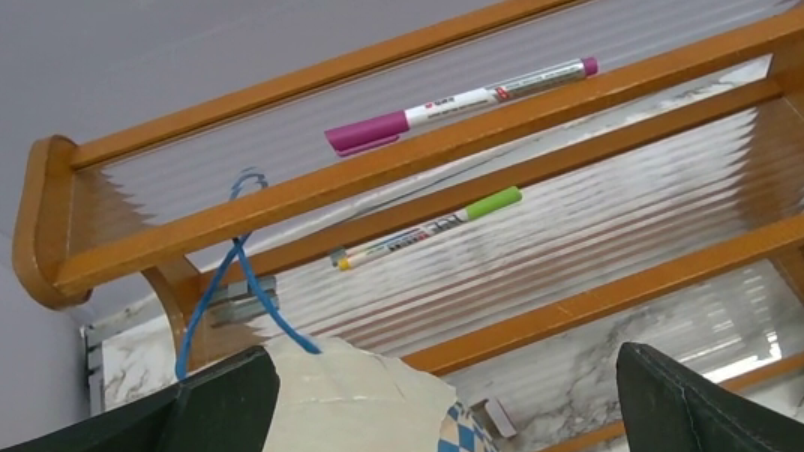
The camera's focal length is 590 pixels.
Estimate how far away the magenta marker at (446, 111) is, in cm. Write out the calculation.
True size ≈ 14.2 cm
Opposite edges: (331, 144), (597, 69)
Size in pixels = √((597 - 331)² + (144 - 69)²) = 276 px
Depth = focal length × true size / size in pixels = 590 × 14.2 / 276 = 30.4 cm
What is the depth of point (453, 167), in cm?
46.7
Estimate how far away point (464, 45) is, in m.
0.332
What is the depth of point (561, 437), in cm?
49.4
